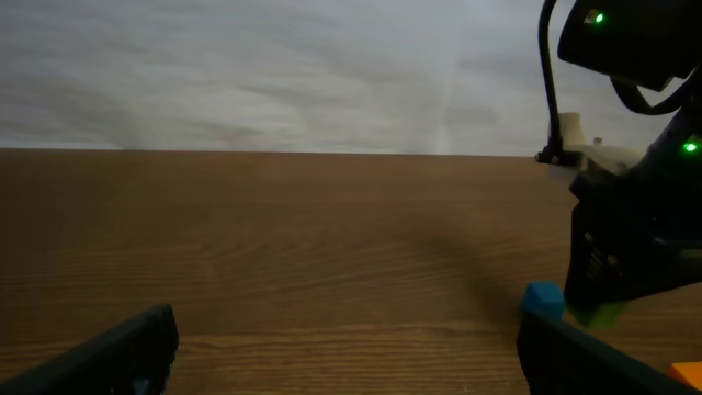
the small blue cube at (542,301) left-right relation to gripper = right
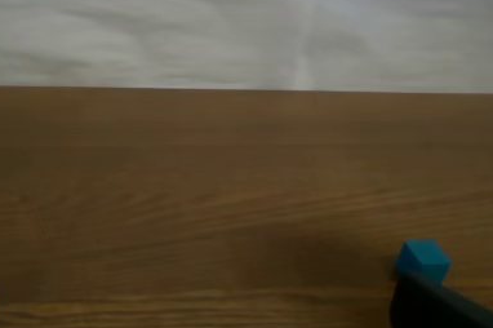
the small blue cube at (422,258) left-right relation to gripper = right
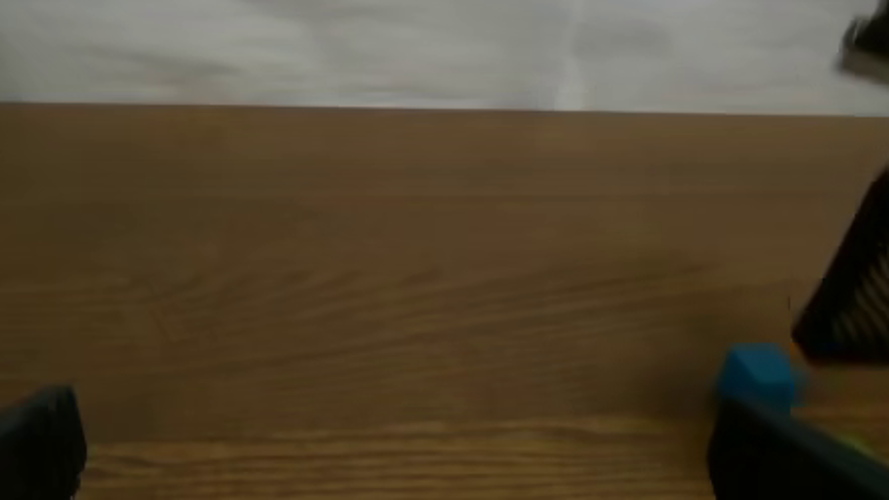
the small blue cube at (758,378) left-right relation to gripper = right
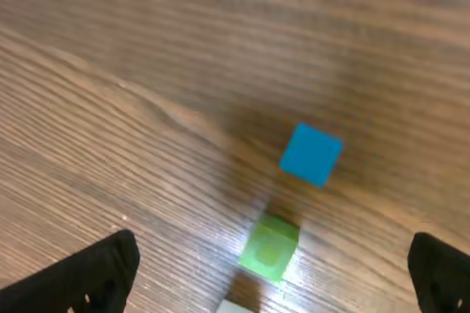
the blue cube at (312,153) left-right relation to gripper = right
